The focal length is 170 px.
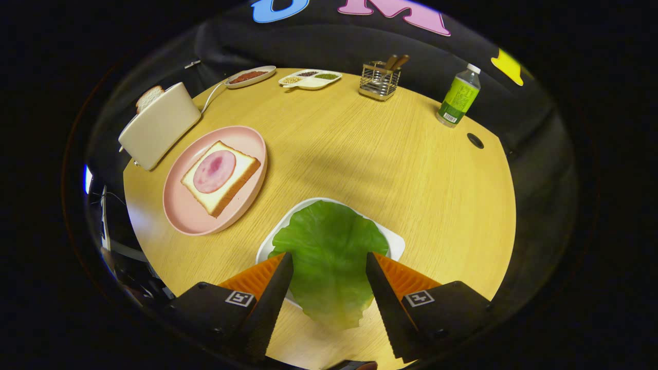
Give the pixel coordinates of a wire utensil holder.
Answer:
(380, 79)

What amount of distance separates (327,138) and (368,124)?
9.1 centimetres

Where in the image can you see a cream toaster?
[159,126]

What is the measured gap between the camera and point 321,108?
1.030ft

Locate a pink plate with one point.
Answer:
(187, 213)

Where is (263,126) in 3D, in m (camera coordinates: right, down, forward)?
(-0.139, -0.148, 0.288)

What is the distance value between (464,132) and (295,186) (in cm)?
42.8

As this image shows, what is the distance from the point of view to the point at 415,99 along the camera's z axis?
1.165 feet

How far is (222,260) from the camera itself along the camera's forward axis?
17.1cm

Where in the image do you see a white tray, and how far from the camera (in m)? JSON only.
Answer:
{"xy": [393, 241], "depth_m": 0.181}

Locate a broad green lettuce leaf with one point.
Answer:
[329,246]

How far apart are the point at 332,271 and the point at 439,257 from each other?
14.5 cm

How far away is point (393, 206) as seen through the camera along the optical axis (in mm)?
214

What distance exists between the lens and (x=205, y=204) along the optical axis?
18.3cm

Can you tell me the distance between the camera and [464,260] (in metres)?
0.170

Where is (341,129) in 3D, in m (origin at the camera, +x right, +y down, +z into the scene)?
(0.012, -0.126, 0.281)

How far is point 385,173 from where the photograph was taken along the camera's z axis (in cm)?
23.8

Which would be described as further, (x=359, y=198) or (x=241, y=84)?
(x=241, y=84)

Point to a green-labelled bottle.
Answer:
(459, 96)

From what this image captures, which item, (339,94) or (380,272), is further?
(339,94)

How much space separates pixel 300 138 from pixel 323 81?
242mm

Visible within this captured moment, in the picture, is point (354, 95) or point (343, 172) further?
point (354, 95)

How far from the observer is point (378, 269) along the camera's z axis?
4.61 inches
